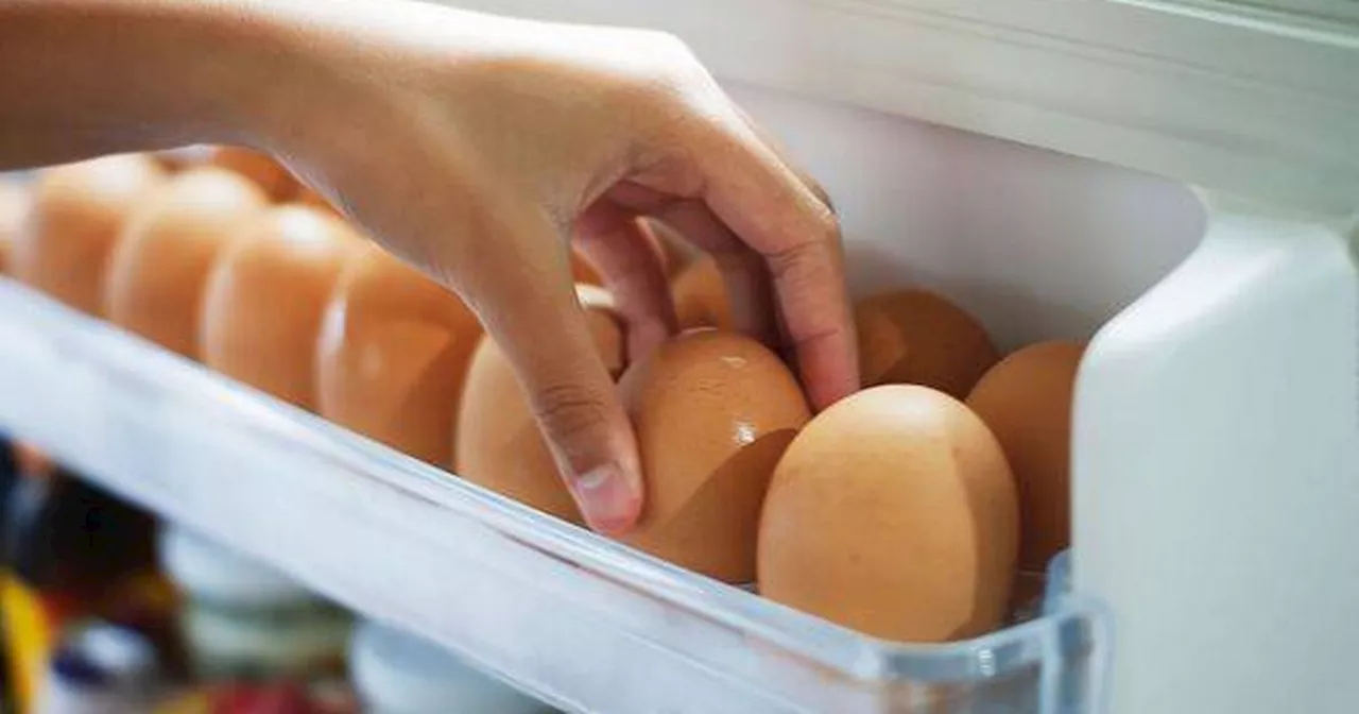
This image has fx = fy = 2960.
### Test: the brown egg at (894, 519) width greater than 90 millimetres? Reply YES or NO.
NO

